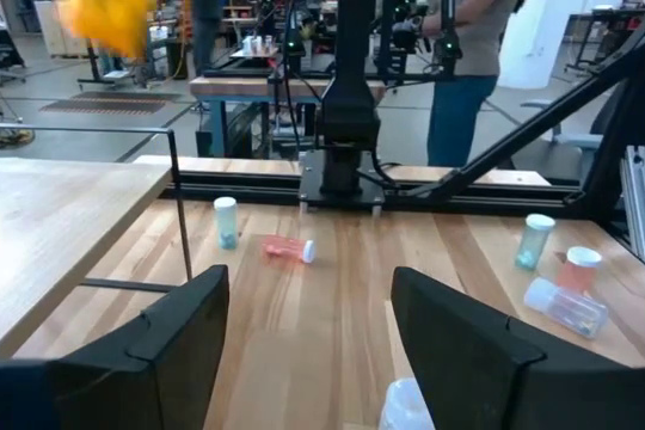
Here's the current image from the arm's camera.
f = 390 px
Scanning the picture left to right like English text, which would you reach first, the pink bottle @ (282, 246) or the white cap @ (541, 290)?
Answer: the pink bottle
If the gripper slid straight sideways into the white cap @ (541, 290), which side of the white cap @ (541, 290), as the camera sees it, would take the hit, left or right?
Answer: left
